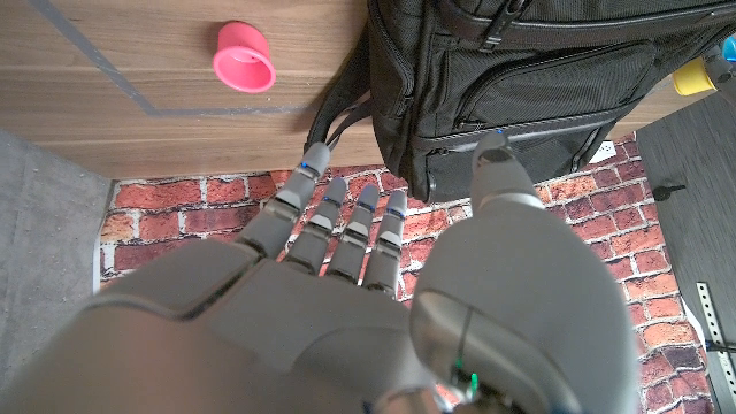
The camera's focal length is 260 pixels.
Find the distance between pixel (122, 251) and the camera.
58.9 centimeters

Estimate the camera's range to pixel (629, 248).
84.7 centimeters

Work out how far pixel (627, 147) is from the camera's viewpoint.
92.1 centimeters

